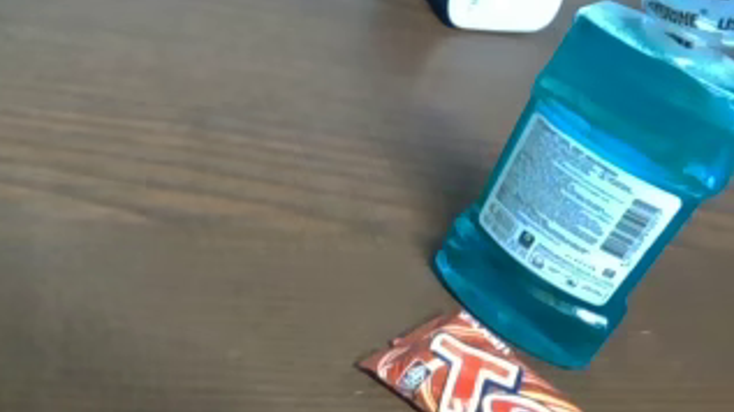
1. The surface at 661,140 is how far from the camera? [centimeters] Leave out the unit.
24.9
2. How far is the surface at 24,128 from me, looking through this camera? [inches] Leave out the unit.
13.1
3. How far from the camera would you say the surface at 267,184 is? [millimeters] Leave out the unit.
351
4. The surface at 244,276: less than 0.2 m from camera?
no
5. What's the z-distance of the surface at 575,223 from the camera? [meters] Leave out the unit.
0.274
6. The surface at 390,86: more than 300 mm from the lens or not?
yes
